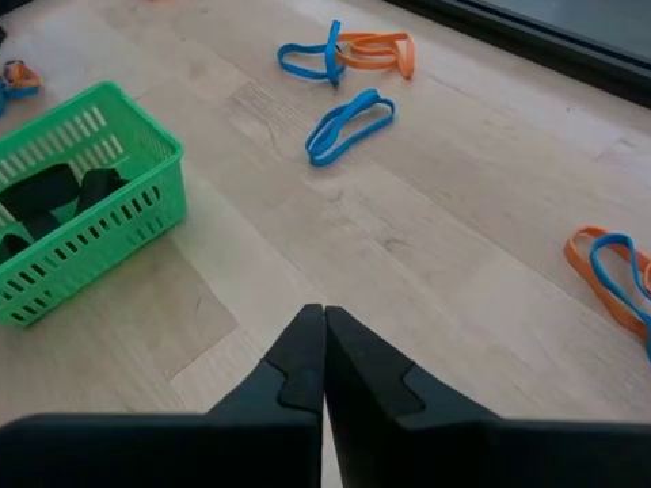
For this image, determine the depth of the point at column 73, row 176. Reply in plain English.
Depth: 28.1 cm.
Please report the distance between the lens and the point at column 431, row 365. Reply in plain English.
21.8 cm.
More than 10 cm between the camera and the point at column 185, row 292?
Yep
